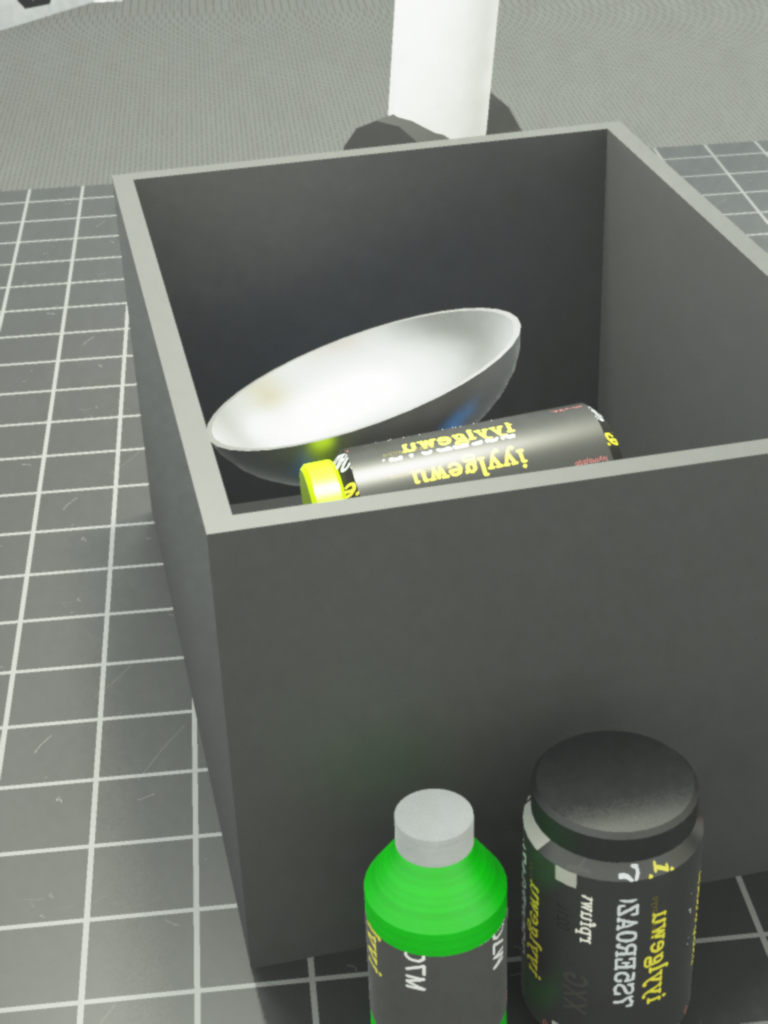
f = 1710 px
Please report the distance between the lens and the jar at 610,881.
(A) 25.1 inches
(B) 12.5 inches
Answer: A
Please report the distance between the lens and the bowl at 369,391.
(A) 21.8 inches
(B) 36.4 inches
Answer: B
Please report the distance between the lens and the bottle at 436,919.
(A) 11.5 inches
(B) 55.6 inches
(C) 5.2 inches
(D) 25.3 inches
Answer: D
